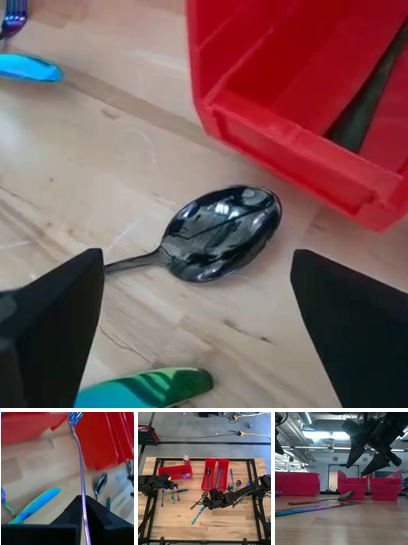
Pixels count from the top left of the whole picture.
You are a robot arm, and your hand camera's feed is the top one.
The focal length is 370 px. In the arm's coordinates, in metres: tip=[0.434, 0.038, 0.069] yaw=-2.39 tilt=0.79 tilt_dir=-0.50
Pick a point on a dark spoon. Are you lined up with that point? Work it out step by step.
Dark spoon: pixel (215, 234)
Where the gripper would land, going straight down: (239, 299)
Gap right in the picture ≈ -0.008 m
Gap up in the picture ≈ 0.029 m
Picture right, in the arm's axes = (cos(yaw), sin(yaw)) = (cos(-2.39), sin(-2.39)) = (-0.731, -0.683)
Picture up, in the arm's axes = (-sin(yaw), cos(yaw)) = (0.683, -0.731)
Move = gap right * picture right + gap up * picture up = -0.008 * (-0.731, -0.683) + 0.029 * (0.683, -0.731) = (0.026, -0.016) m
Goal = tip + move = (0.434, 0.038) + (0.026, -0.016) = (0.460, 0.022) m
Length of the move = sqrt(0.026^2 + (-0.016)^2) = 0.031 m
Lined up (within 0.02 m)? 0.031 >= 0.02, so no
